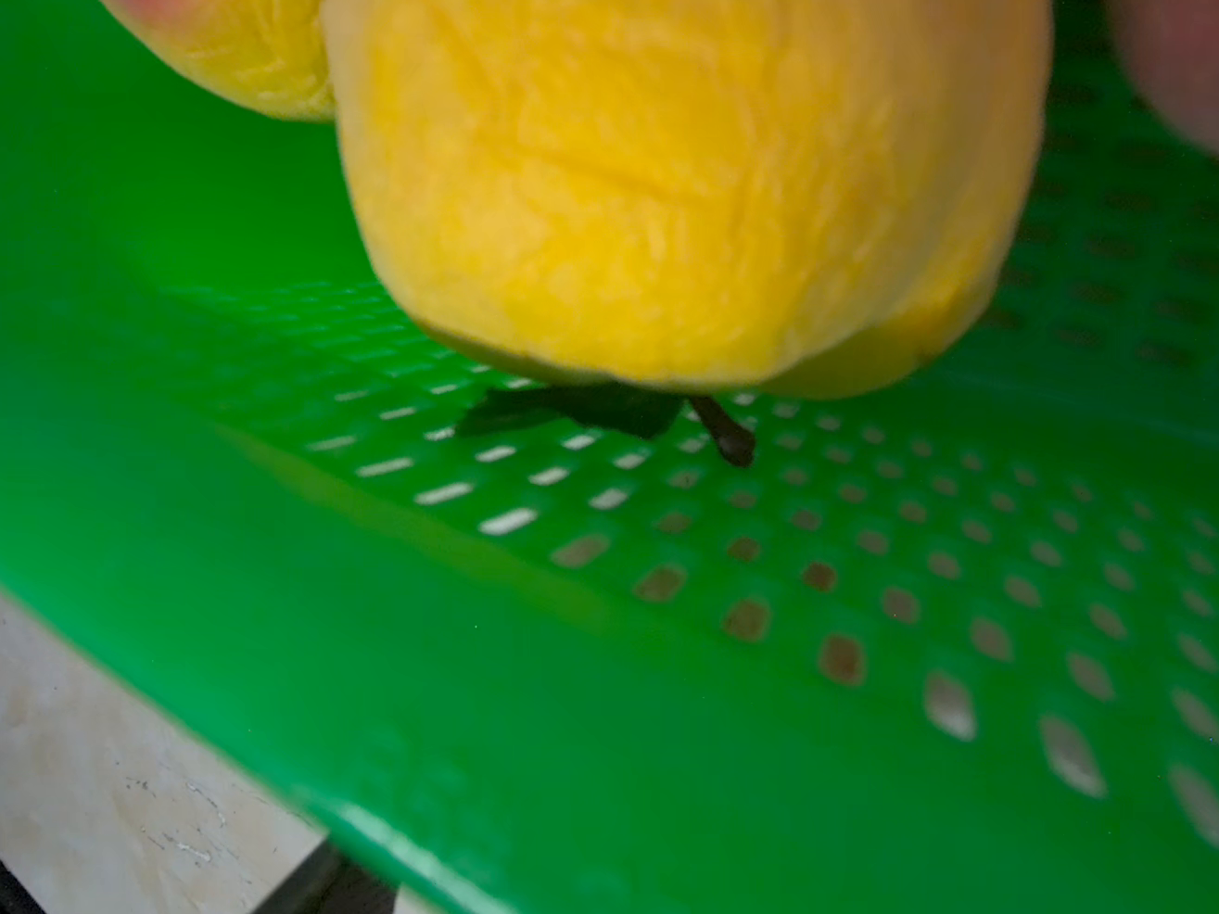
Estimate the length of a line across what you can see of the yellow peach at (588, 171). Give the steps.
Physical size ≈ 6.9 cm
Edge pixels: (344, 171), (1034, 171)
Size in pixels = 1034 − 344 = 690 px
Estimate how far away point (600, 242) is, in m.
0.050
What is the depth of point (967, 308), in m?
0.069
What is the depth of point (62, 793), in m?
0.256
